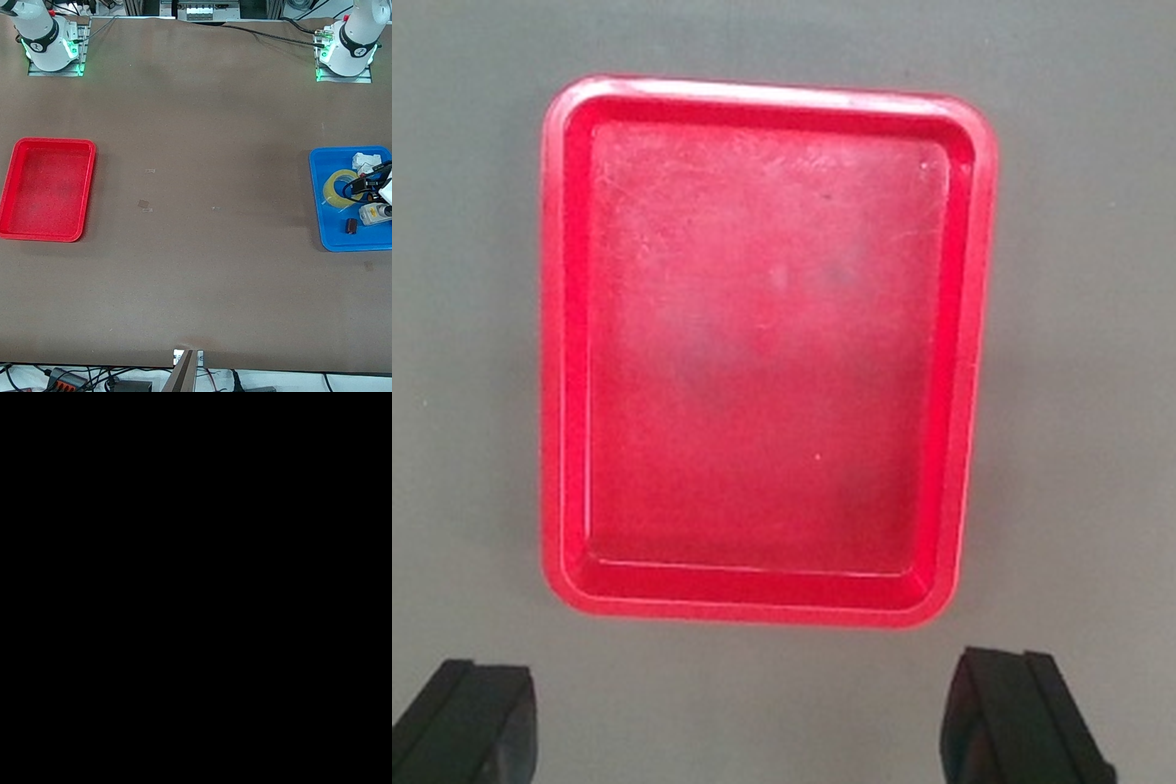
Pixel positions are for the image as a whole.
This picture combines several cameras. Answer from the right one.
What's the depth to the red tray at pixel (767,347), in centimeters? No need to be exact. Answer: 60 cm
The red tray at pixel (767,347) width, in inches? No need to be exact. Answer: 10 in
